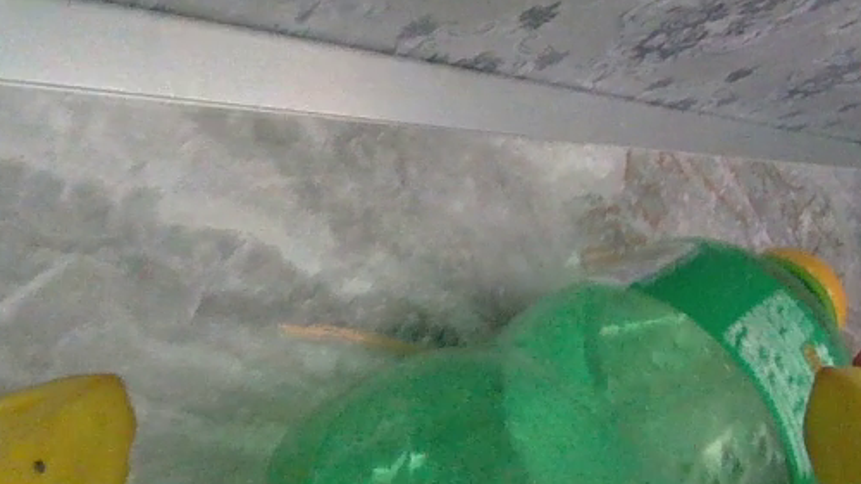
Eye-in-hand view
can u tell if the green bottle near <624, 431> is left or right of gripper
right
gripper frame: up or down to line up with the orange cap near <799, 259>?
down
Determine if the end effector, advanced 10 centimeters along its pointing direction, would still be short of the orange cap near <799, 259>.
nope
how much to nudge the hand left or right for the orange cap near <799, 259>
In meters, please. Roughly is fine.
right 0.09 meters
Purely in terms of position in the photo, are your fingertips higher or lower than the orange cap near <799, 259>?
lower
